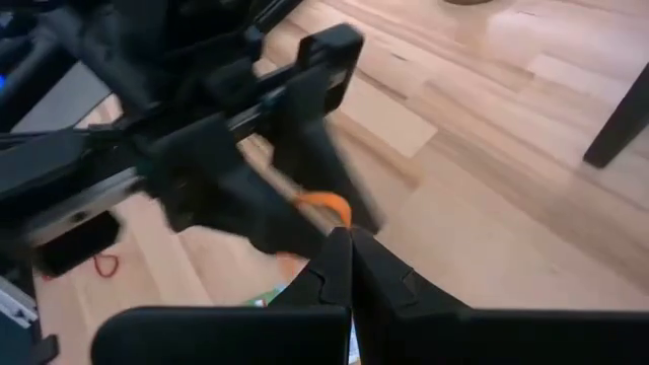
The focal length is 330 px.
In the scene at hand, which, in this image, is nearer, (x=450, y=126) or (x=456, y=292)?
(x=456, y=292)

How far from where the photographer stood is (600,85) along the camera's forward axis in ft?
0.91

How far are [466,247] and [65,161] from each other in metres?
0.26

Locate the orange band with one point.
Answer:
[338, 202]

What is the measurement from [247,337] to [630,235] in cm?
29.2

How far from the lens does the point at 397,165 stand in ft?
1.02

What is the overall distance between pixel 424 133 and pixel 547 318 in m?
0.30

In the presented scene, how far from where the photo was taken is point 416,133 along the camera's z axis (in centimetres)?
32.0

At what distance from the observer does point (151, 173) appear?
0.12 m

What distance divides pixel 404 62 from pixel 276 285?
272mm

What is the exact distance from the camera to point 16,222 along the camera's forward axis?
4.07 inches

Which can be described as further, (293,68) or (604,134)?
(604,134)

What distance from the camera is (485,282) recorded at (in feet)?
0.80

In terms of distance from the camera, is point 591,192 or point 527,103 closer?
point 591,192

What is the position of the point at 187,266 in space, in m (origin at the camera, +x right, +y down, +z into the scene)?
(-0.144, 0.087, 0.349)

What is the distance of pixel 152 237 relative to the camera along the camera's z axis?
38.6 cm

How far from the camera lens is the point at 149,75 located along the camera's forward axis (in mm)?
136

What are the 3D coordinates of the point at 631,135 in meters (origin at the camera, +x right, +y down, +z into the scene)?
(0.203, -0.032, 0.214)
